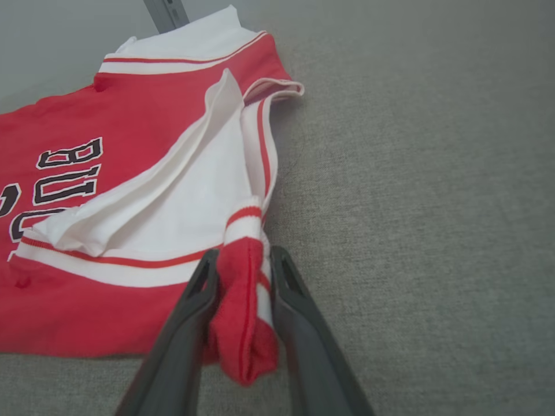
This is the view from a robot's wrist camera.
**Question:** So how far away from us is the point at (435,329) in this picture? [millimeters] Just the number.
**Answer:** 106

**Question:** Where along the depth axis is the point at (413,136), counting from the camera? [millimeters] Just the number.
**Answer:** 156

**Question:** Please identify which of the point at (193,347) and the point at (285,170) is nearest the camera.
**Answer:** point at (193,347)

